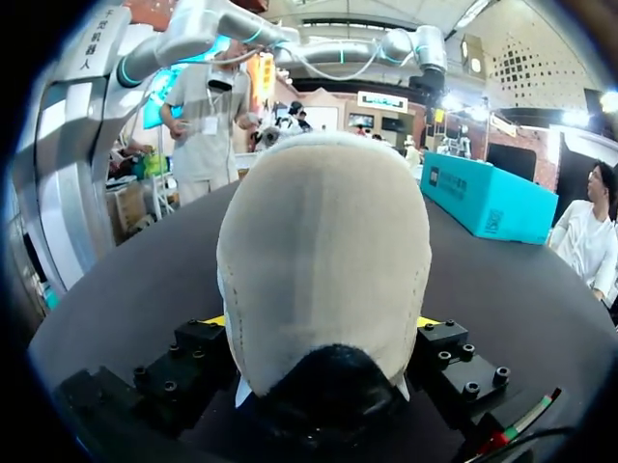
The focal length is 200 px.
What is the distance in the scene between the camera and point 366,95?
5032 millimetres

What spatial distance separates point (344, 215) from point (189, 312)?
17.2cm

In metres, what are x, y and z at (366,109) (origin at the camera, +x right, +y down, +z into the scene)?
(1.349, -3.895, 5.213)

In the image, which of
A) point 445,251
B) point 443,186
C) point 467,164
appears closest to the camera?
point 445,251

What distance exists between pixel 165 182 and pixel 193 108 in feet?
4.00

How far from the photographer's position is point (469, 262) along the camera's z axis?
23.1cm

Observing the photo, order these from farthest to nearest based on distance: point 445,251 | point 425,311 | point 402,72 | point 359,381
point 402,72 → point 445,251 → point 425,311 → point 359,381

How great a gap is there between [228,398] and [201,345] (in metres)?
0.06

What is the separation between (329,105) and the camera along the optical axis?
530.2 centimetres

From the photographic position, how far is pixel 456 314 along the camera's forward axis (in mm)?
152

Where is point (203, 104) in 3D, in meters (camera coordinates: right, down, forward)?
(-0.608, -0.679, 0.743)

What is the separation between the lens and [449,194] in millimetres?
419

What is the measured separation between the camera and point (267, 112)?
161.12 inches

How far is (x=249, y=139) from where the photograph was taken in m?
4.05

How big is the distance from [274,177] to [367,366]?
0.196 ft

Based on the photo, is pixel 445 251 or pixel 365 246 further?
pixel 445 251

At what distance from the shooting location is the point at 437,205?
0.48 metres

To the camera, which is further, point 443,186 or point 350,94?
point 350,94

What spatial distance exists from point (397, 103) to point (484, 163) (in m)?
6.45

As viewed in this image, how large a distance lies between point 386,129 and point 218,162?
5835mm

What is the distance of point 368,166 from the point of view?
0.05m

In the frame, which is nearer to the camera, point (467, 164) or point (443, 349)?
point (443, 349)

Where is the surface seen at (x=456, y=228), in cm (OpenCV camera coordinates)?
(27.0, -1.8, 34.6)
